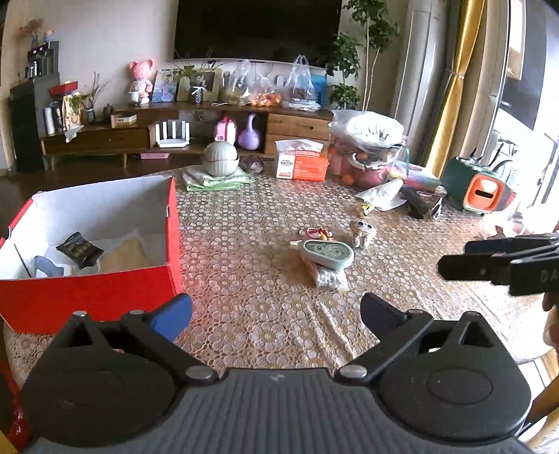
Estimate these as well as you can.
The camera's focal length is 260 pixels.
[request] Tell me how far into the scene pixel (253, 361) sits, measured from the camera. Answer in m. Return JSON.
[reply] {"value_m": 0.27}
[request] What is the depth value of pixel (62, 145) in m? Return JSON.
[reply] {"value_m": 1.53}
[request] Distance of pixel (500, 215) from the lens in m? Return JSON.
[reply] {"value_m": 0.72}
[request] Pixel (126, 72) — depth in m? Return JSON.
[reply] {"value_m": 1.57}
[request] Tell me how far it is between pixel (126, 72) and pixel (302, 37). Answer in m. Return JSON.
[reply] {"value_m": 1.41}
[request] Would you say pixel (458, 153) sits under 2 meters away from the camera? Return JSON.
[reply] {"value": true}
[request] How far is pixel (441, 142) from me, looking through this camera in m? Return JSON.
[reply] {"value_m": 1.45}
